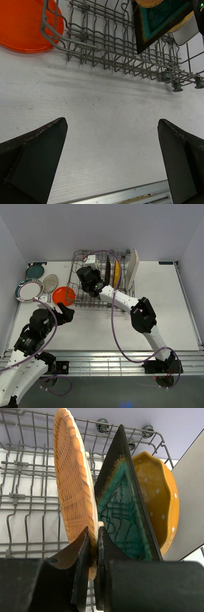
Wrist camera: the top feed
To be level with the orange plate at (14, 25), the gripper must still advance 239 mm.
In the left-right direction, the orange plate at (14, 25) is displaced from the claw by 198 mm to the left.
